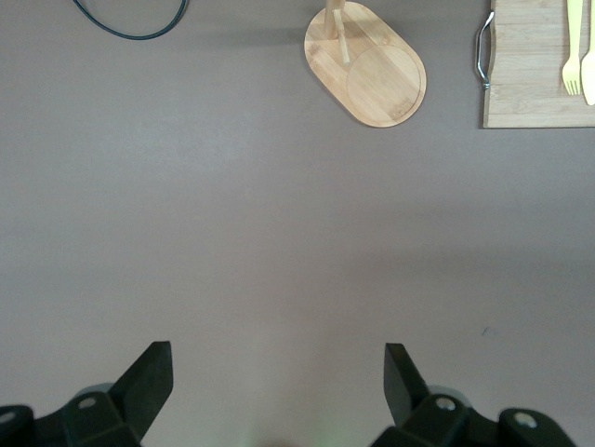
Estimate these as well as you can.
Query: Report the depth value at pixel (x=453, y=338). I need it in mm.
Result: Depth: 653 millimeters.
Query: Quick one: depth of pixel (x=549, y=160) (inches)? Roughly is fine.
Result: 24 inches or so.
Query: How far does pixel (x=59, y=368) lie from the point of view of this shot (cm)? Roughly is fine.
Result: I'd say 68 centimeters.
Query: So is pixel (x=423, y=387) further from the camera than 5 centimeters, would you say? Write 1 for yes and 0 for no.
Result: 1
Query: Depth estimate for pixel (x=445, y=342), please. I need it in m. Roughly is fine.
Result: Roughly 0.65 meters from the viewpoint.
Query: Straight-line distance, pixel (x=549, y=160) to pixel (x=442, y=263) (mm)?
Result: Just about 246 millimeters.
